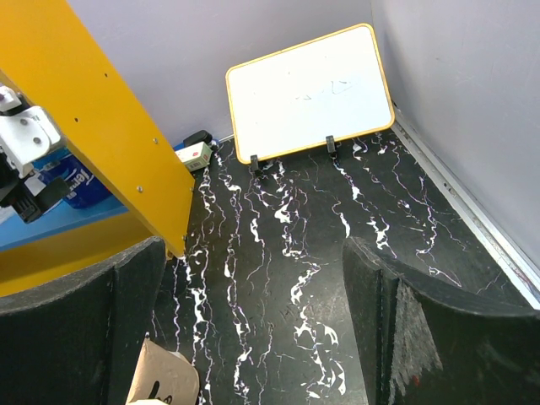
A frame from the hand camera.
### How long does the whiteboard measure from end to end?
about 296 millimetres

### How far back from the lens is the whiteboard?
about 622 millimetres

